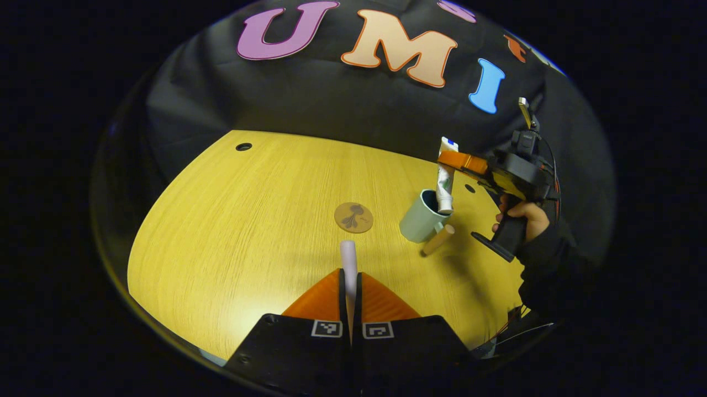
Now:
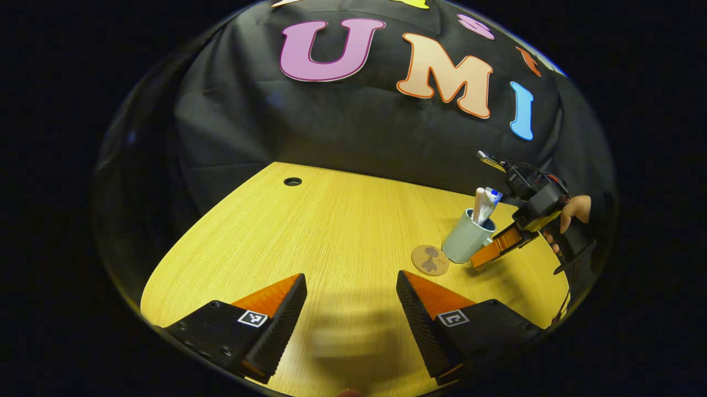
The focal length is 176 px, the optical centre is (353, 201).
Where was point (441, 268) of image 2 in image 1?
[362, 225]
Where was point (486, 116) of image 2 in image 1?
[440, 85]
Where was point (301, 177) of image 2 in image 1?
[252, 142]
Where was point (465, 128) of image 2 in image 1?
[415, 95]
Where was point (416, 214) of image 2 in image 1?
[351, 174]
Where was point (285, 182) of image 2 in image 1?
[237, 147]
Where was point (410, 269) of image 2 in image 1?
[329, 221]
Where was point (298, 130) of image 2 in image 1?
[251, 101]
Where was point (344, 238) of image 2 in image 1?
[277, 194]
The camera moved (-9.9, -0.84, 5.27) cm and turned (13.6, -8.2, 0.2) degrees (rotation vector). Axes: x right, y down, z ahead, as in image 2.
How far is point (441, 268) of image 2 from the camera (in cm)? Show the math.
Match in image 1: (362, 225)
Lens distortion: too large to triangulate
Estimated depth ≈ 28.6 cm
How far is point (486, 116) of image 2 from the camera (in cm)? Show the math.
Match in image 1: (440, 85)
Lens distortion: too large to triangulate
Estimated depth ≈ 39.8 cm
